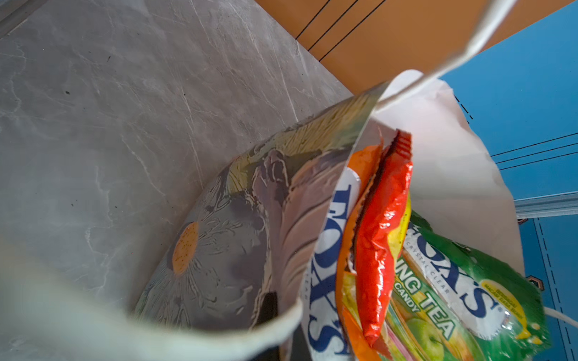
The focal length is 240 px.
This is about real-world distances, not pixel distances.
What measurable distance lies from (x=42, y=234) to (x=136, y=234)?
0.077m

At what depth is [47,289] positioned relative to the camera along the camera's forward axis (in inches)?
8.37

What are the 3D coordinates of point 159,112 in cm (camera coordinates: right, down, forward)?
(-17.1, -8.4, 30.5)

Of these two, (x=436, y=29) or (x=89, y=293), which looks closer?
(x=89, y=293)

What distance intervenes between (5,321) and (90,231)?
83 millimetres

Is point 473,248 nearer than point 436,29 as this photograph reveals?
Yes

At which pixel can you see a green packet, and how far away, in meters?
[481,292], 0.179 meters

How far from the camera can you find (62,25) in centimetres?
26.1

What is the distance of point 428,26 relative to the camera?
449mm

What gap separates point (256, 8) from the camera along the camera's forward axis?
460 mm

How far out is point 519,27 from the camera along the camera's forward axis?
419mm

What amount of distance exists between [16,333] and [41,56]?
0.839 ft

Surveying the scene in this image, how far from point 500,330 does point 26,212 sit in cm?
39.6

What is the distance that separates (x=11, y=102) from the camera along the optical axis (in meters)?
0.222

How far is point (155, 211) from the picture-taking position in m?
0.278

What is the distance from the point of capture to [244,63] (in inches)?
16.12

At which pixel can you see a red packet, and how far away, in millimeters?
(381,237), 128 millimeters

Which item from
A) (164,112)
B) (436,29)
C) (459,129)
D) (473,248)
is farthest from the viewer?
(436,29)

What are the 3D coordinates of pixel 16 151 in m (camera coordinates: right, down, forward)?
(-0.263, -0.026, 0.218)
